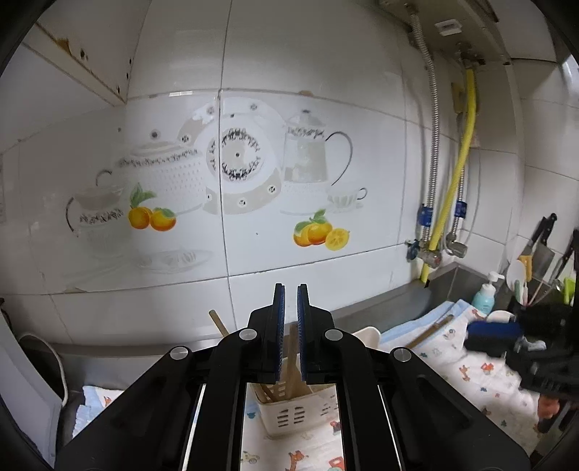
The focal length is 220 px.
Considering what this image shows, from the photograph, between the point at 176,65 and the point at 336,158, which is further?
the point at 336,158

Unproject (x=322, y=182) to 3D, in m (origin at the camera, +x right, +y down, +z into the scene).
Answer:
(0.045, -0.076, 0.316)

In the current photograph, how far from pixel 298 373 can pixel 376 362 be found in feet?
0.770

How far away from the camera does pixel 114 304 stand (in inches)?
9.48

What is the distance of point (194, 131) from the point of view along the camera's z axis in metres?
0.230

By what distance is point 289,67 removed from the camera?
246 mm

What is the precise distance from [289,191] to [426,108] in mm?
366

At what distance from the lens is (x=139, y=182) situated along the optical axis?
0.721 feet

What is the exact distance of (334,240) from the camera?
13.94 inches

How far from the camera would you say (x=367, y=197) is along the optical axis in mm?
356

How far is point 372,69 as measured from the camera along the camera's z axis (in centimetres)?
29.0

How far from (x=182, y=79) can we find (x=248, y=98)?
92 millimetres

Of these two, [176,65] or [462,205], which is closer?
[176,65]

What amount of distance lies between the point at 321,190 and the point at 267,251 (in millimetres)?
118

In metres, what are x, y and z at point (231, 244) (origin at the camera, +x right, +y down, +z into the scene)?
(-0.080, 0.012, 0.291)

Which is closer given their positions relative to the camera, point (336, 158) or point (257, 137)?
point (257, 137)

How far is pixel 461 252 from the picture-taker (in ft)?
1.391

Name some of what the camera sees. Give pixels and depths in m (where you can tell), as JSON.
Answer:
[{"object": "pale blue soap bottle", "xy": [483, 295]}, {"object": "wooden chopstick", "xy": [291, 359], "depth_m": 0.258}, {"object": "cream slotted plastic utensil holder", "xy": [290, 413], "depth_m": 0.210}]
